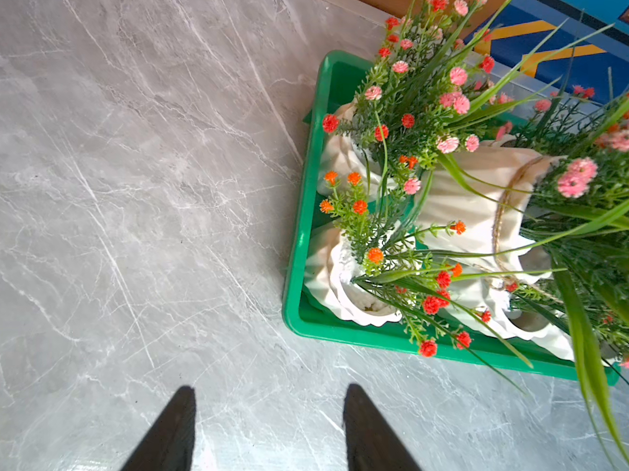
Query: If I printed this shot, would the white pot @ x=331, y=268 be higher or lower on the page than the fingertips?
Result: The white pot @ x=331, y=268 is higher in the shot.
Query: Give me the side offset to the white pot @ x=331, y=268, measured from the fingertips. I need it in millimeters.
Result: Close to 46 mm to the right.
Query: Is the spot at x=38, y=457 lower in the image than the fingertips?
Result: Yes.
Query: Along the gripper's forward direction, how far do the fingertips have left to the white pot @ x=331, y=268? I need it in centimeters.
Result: 15.0 cm.
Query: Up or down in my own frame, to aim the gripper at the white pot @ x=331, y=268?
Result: The gripper should go down.
